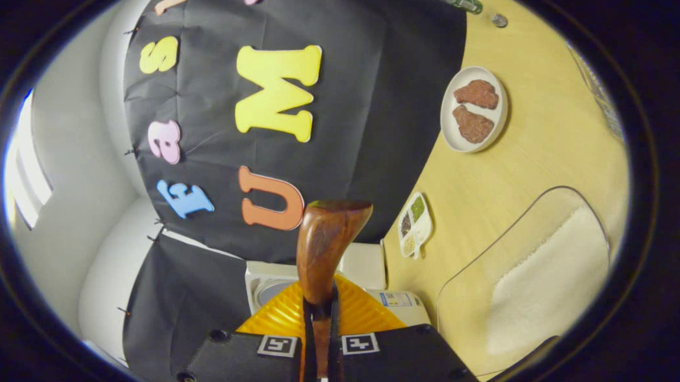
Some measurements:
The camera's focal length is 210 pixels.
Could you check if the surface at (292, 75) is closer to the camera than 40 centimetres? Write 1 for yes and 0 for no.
0
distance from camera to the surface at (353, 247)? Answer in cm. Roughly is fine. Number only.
70
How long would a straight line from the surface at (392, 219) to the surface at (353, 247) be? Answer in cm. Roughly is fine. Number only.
22
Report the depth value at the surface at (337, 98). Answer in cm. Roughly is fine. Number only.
59
